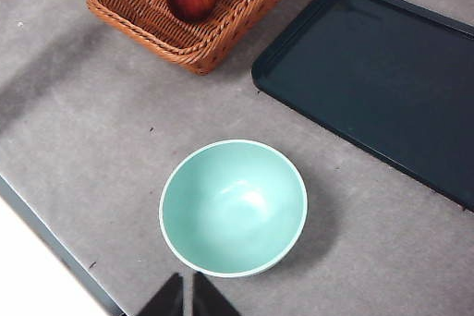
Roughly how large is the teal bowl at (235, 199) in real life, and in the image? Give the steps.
Physical span: about 11.9 cm
Opposite edges: (159, 208), (306, 208)
Apparent span = 306 - 159 = 147 px
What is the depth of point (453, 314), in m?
0.311
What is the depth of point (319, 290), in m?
0.344
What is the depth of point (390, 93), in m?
0.397
